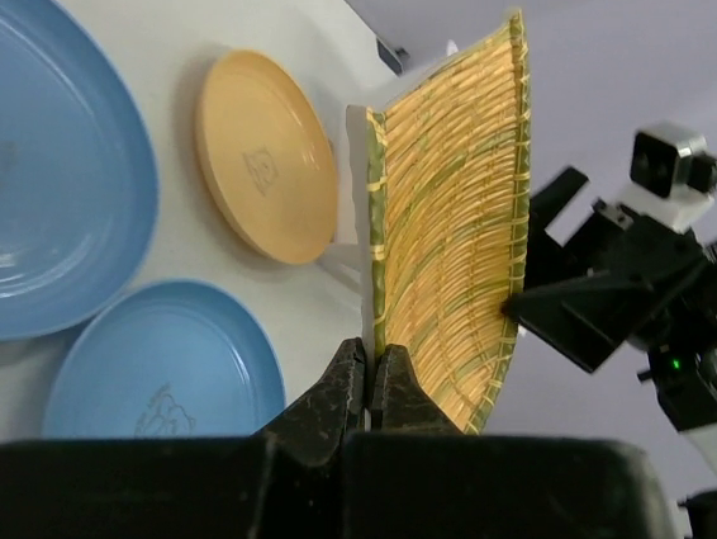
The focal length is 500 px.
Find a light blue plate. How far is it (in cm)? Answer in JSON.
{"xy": [77, 160], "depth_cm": 30.5}
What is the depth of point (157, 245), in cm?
35.8
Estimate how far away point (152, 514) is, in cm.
3.1
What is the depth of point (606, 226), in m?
0.361
